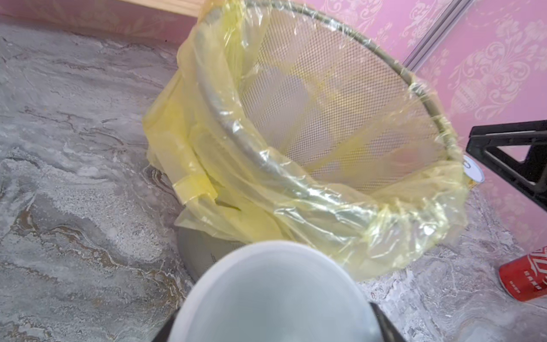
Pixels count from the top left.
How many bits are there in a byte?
Eight bits
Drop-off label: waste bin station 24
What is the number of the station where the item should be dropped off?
The item should go to station 24.
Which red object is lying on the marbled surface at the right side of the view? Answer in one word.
Can
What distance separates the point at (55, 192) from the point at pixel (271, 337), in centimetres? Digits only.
39.7
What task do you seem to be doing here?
You seem to be working at a lined wastebasket, perhaps to throw something away.
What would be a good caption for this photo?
A mesh wastebasket lined with a yellow plastic bag stands on a grey marbled surface.
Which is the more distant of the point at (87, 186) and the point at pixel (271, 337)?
point at (87, 186)
